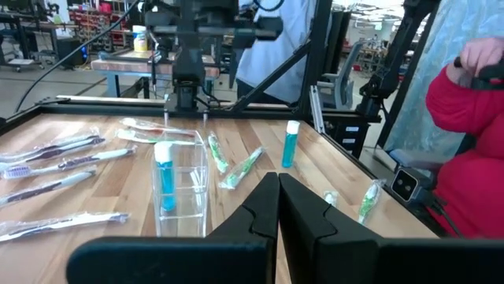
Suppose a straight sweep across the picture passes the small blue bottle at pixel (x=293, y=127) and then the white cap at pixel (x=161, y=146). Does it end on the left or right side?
Left

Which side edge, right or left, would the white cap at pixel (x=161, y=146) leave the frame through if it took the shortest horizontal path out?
Left

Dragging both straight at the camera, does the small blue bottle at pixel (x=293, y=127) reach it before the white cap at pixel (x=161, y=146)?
No

